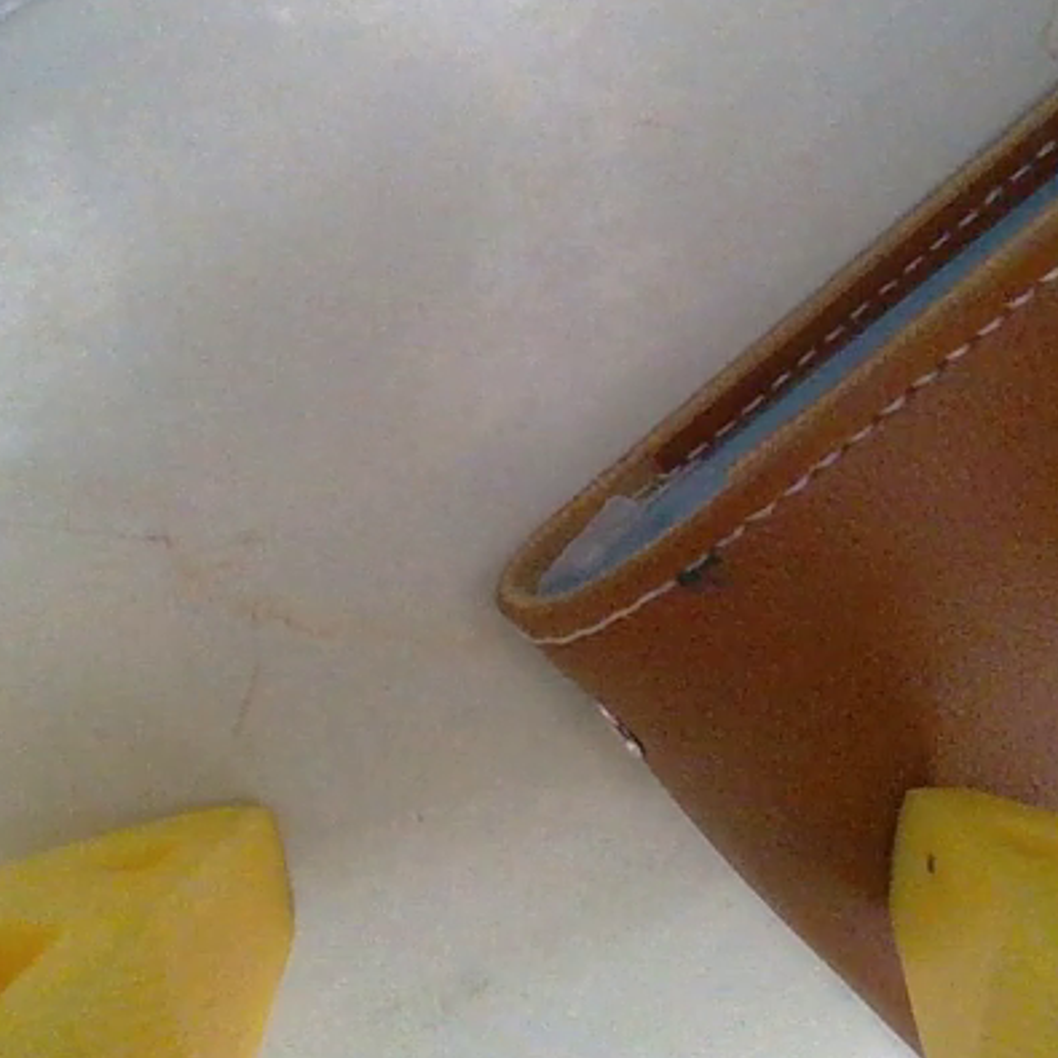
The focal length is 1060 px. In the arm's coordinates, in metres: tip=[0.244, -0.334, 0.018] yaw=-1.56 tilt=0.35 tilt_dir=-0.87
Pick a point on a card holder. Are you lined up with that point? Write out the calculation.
Card holder: pixel (970, 571)
Going straight down, the gripper lands at: (568, 815)
Offset right in the picture: about 0.028 m
Offset up in the picture: about 0.027 m
Picture right, in the arm's axes = (cos(yaw), sin(yaw)) = (cos(-1.56), sin(-1.56)) = (0.011, -1.000)
Picture up, in the arm's axes = (-sin(yaw), cos(yaw)) = (1.000, 0.011)
Move = offset right * picture right + offset up * picture up = 0.028 * (0.011, -1.000) + 0.027 * (1.000, 0.011) = (0.027, -0.028) m
New position = tip + move = (0.244, -0.334) + (0.027, -0.028) = (0.271, -0.362) m
Distance to move = sqrt(0.027^2 + (-0.028)^2) = 0.039 m
Lined up (within 0.02 m)? 0.039 >= 0.02, so no
